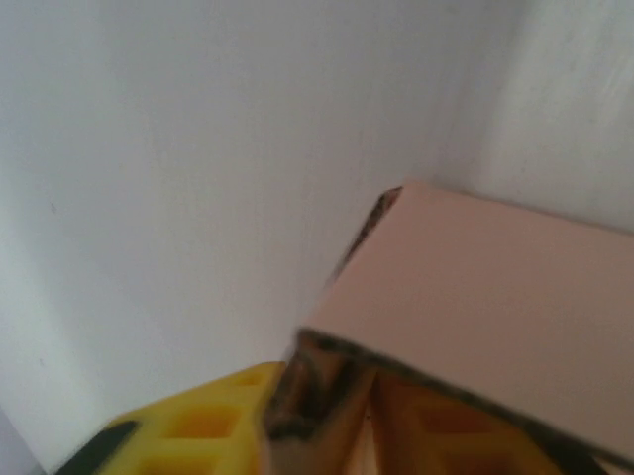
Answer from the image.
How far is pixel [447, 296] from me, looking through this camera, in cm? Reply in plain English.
About 7.1 centimeters from the camera.

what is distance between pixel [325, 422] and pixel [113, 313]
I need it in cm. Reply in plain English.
Around 14.4 centimeters.

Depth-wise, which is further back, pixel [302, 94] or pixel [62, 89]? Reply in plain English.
pixel [62, 89]

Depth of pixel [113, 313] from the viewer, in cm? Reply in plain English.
Approximately 17.6 centimeters.

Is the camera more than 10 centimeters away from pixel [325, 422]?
Nope.

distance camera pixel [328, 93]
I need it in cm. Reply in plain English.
I'd estimate 7.7 centimeters.

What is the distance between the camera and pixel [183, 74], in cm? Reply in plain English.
9.2 centimeters, roughly.

